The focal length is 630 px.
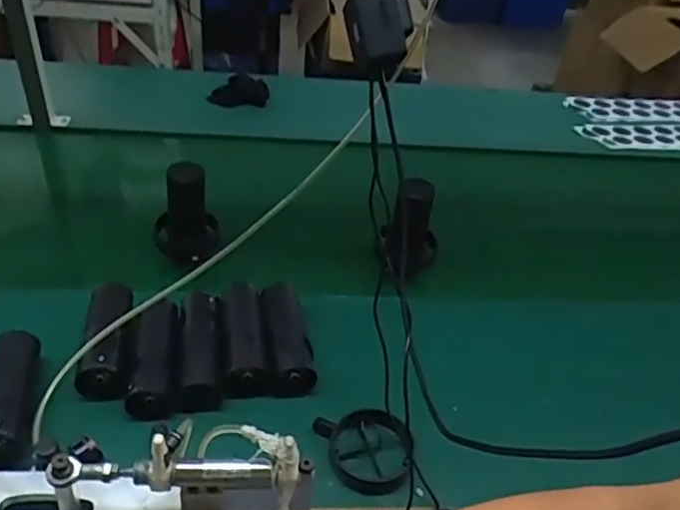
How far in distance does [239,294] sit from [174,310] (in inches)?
3.49

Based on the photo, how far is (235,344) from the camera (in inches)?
30.73

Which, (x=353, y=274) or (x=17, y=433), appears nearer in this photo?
(x=17, y=433)

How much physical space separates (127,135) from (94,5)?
25.06 inches

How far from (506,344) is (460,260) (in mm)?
200

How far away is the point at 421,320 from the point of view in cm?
99.6

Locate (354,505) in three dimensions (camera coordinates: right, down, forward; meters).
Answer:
(0.016, 0.275, 0.687)

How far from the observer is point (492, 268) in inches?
45.20

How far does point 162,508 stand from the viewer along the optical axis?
51.1 cm

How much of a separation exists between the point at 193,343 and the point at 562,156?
100.6 centimetres

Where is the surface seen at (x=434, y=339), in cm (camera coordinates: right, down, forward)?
(15.2, 13.6, 100.2)

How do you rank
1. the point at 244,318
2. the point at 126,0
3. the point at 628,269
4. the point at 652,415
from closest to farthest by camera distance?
1. the point at 244,318
2. the point at 652,415
3. the point at 628,269
4. the point at 126,0

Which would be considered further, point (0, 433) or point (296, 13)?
point (296, 13)

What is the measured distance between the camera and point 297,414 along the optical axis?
2.518 feet

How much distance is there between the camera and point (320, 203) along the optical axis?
3.374 feet

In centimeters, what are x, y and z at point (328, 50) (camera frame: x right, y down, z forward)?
(-5.1, -86.8, 265.3)

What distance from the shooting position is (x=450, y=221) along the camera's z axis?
1.190m

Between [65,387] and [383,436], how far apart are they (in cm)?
38.4

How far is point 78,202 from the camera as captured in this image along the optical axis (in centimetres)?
134.6

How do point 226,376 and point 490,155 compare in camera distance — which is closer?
point 226,376

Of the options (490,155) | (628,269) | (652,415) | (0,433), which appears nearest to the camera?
(0,433)

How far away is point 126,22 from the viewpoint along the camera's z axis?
2.067 metres

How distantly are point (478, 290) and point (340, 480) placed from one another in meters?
0.415
